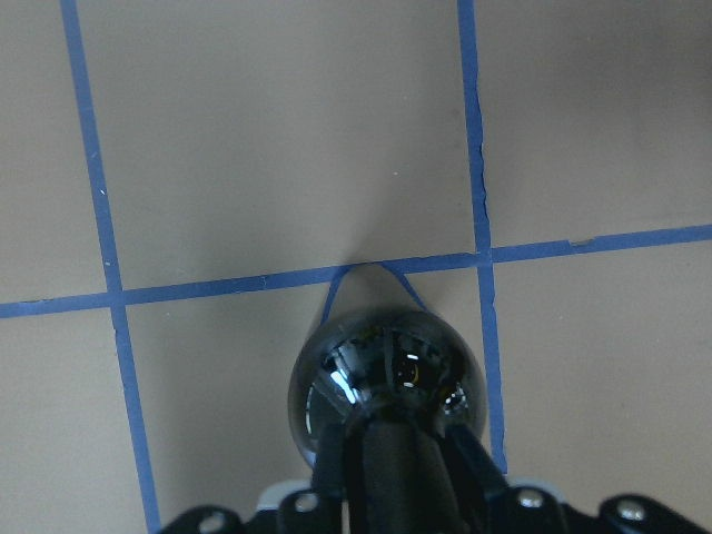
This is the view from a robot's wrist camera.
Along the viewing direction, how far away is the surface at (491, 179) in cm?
About 32.7 centimeters
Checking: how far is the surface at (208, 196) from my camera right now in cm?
About 33.1 centimeters
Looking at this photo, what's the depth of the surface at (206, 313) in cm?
About 34.0 centimeters
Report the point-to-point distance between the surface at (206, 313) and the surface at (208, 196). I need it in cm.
About 7.7 centimeters
